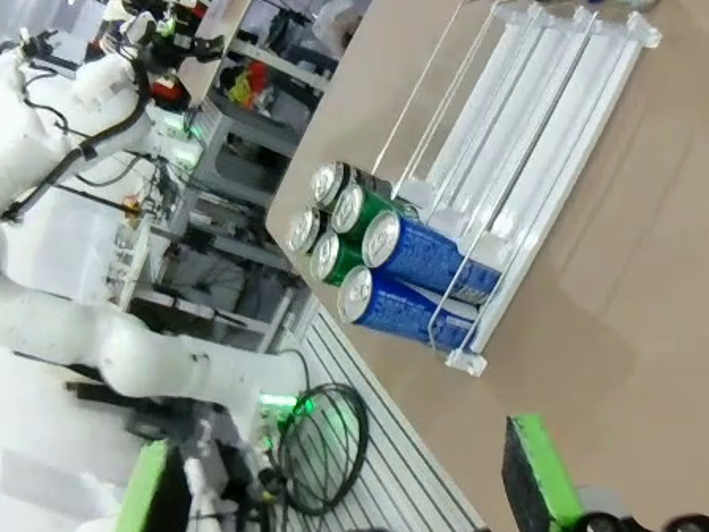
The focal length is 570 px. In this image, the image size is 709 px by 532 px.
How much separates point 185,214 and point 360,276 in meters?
2.251

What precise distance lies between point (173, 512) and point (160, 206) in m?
2.910

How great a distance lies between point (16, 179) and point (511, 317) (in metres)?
0.815

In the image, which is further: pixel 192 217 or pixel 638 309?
pixel 192 217

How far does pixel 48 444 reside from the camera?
2.926 m

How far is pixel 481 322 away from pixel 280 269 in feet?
8.142

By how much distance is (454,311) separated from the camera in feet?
1.746

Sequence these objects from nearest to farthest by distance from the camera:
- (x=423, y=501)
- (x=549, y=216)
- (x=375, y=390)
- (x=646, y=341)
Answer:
(x=646, y=341) < (x=549, y=216) < (x=423, y=501) < (x=375, y=390)

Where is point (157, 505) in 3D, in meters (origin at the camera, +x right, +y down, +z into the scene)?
(-0.042, 0.051, 0.110)

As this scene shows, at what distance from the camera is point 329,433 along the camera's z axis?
3.211 ft

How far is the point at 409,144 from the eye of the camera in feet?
2.549

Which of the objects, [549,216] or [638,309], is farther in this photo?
[549,216]

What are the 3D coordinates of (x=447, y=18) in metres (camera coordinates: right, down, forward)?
(0.135, -0.369, 0.795)

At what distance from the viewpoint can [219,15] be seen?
2.595 metres

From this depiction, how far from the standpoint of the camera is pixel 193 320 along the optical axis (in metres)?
3.202

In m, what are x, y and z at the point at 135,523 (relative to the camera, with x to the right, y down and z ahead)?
(-0.044, 0.050, 0.100)

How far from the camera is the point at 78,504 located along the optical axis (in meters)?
0.993

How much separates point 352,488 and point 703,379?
0.658m

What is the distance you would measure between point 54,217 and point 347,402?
2.354 meters

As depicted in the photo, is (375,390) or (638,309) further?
(375,390)

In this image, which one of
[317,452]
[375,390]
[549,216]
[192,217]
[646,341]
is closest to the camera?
[646,341]

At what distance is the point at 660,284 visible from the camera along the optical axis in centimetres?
40.5

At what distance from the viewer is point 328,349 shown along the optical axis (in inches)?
42.32
